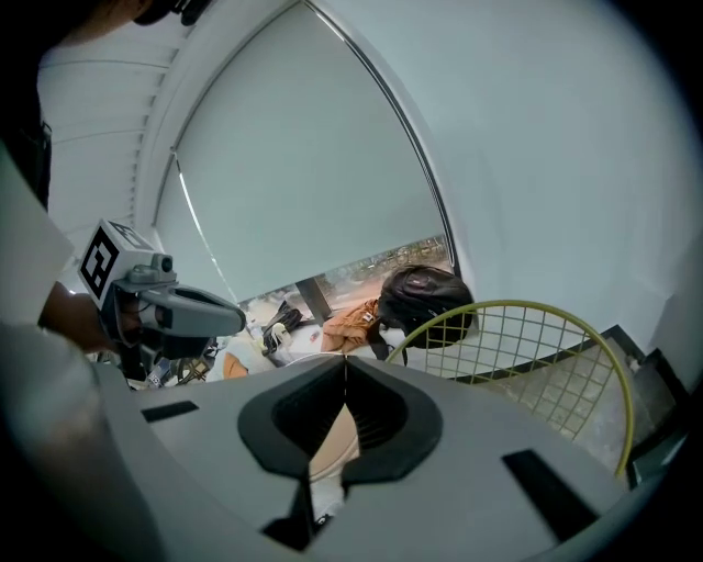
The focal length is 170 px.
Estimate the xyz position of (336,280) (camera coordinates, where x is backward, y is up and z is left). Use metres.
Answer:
(-1.285, -0.034, 0.101)

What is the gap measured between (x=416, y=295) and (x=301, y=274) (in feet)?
2.23

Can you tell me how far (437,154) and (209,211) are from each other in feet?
5.17

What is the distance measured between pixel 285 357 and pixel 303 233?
0.90 meters

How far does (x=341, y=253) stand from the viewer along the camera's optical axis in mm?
846

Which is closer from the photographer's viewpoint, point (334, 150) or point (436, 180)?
point (436, 180)

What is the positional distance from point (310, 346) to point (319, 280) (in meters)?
0.46

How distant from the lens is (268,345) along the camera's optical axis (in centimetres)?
115.3

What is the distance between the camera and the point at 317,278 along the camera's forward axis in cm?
120.3

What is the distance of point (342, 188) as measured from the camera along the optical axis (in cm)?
71.1

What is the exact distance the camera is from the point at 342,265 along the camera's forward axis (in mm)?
871

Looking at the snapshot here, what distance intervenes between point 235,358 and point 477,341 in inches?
62.73

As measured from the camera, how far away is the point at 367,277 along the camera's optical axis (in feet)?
4.02

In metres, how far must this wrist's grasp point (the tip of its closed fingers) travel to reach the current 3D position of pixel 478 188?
0.56

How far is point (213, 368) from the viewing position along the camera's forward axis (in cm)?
119.9

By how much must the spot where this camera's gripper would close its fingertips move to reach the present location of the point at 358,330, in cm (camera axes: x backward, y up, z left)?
(-71.1, -22.4, -5.1)

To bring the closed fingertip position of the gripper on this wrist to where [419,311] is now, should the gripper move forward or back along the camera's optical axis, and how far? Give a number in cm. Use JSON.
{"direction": "forward", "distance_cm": 45.5}

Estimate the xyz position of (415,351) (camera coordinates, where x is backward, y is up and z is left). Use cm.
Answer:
(-68.1, -33.8, -29.4)

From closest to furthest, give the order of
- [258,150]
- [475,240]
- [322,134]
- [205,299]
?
[205,299], [475,240], [322,134], [258,150]

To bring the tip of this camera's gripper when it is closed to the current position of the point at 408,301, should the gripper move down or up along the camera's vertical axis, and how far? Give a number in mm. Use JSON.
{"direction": "down", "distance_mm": 39}

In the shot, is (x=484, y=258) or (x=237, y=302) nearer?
(x=484, y=258)

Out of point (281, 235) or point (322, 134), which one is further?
point (281, 235)

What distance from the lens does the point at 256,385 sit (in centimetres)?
6.1

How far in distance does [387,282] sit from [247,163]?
1056 millimetres

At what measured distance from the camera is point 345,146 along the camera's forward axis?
62.8cm

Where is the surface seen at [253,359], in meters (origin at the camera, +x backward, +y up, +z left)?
(-1.031, -0.599, 0.691)

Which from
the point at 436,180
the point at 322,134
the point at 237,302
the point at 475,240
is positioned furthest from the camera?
the point at 237,302
